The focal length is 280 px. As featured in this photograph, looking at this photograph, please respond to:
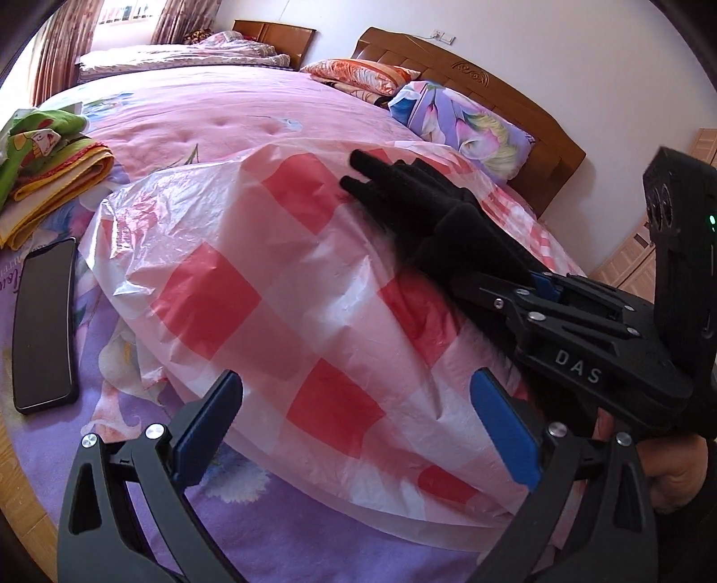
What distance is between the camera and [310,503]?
13.9cm

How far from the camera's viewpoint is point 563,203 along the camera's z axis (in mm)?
1376

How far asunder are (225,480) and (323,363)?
10.3 cm

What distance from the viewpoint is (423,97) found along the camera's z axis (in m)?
1.002

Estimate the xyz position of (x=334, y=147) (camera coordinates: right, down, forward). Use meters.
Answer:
(-0.020, -0.134, 0.223)

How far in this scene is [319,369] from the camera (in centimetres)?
17.6

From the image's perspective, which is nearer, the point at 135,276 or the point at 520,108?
the point at 135,276

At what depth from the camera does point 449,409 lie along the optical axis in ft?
0.462

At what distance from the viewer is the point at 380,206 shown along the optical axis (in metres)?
0.176

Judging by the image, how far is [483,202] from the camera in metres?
0.406

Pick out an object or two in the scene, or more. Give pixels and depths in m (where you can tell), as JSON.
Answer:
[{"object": "pants", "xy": [417, 193], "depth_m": 0.164}, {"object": "dark phone", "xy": [45, 323]}, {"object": "wooden headboard", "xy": [551, 135], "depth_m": 1.156}, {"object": "sheet", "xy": [278, 278], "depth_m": 0.168}]

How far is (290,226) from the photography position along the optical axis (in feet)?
0.567

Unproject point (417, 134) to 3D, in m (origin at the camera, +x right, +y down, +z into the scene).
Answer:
(0.280, -0.750, 1.100)

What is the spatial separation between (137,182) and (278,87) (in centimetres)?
84.0

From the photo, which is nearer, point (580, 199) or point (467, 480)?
point (467, 480)

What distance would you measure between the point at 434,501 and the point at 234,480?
13.3cm

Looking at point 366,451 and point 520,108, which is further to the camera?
point 520,108

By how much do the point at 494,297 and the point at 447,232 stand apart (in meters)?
0.048
